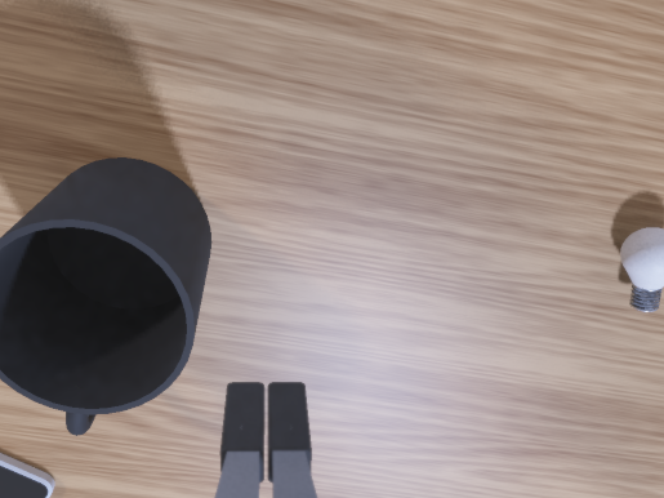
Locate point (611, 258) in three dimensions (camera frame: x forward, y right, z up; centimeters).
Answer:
(32.6, 15.3, -0.5)

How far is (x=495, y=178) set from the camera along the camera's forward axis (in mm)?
298

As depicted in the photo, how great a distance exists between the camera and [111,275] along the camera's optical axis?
0.290m

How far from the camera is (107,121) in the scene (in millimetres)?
261

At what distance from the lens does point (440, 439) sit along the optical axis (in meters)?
0.367

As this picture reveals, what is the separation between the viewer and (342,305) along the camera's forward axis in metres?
0.318

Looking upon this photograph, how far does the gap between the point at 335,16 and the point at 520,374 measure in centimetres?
23.5

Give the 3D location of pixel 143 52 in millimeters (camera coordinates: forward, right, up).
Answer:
(251, -88, 91)

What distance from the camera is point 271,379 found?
13.14 inches

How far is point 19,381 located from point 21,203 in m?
0.099

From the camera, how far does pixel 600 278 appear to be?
33.1cm

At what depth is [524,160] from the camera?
29.6 cm
